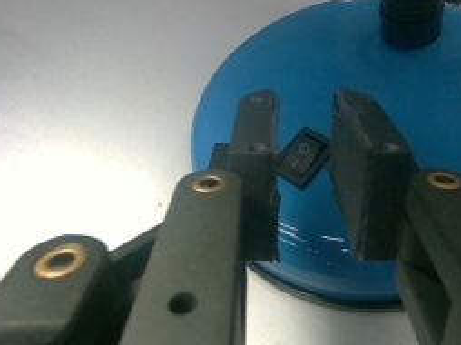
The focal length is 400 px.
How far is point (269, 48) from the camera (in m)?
0.176
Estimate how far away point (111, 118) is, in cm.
20.7
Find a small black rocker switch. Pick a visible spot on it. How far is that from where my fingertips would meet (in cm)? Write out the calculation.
Where the fingertips would meet: at (306, 149), depth ≈ 11.2 cm
Small black rocker switch: at (302, 155), depth ≈ 13.6 cm
Forward = object depth − fingertip depth = 13.6 − 11.2 = 2.4 cm
Right of the fingertips ≈ 0.0 cm
Down from the fingertips ≈ 0.3 cm
Straight-line distance = √(forward² + right² + down²) = √(2.4² + 0.0² + 0.3²) = 2.4 cm
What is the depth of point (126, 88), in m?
0.220
